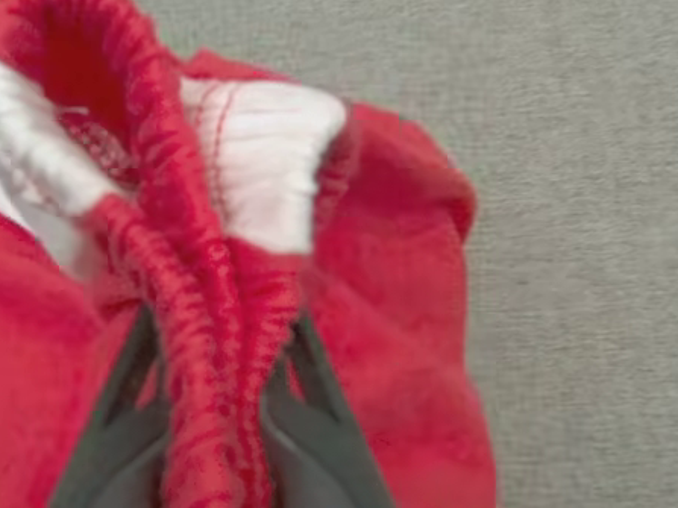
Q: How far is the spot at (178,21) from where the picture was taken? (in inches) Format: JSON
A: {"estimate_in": 10.3}
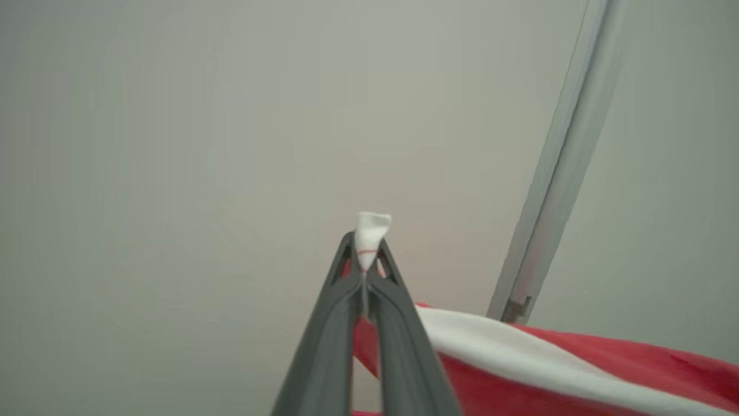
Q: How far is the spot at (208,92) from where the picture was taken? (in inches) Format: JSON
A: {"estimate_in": 11.5}
